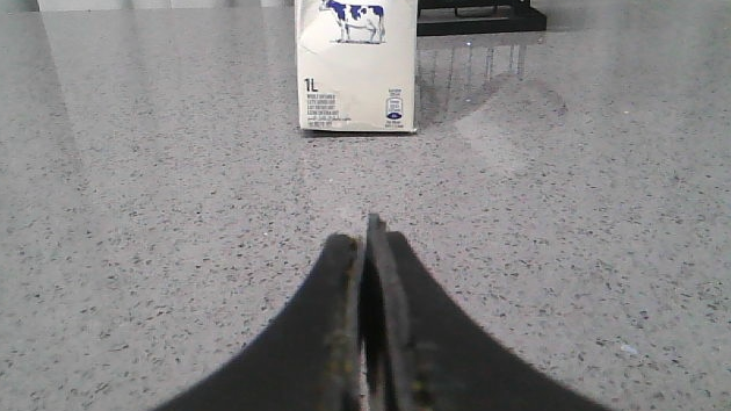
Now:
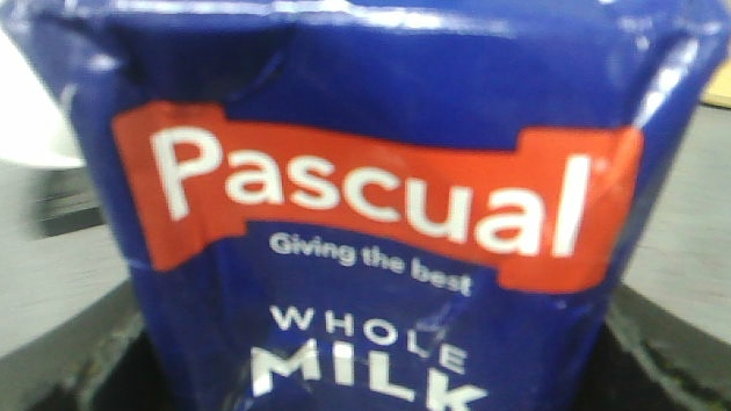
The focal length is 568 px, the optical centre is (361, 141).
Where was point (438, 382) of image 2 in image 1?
out of view
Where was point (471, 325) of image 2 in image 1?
out of view
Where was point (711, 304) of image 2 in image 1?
out of view
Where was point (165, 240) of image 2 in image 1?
out of view
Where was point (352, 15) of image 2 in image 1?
out of view
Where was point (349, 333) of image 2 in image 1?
out of view
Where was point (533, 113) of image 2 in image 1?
out of view
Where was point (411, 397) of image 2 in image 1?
out of view
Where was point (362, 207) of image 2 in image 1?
out of view
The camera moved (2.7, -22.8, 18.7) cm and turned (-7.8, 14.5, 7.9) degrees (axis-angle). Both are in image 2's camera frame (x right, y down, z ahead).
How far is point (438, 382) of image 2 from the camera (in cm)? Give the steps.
In image 1: out of view, so can't triangulate
Depth: about 7.7 cm
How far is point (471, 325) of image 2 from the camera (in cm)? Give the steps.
In image 1: out of view, so can't triangulate
Depth: about 6.8 cm
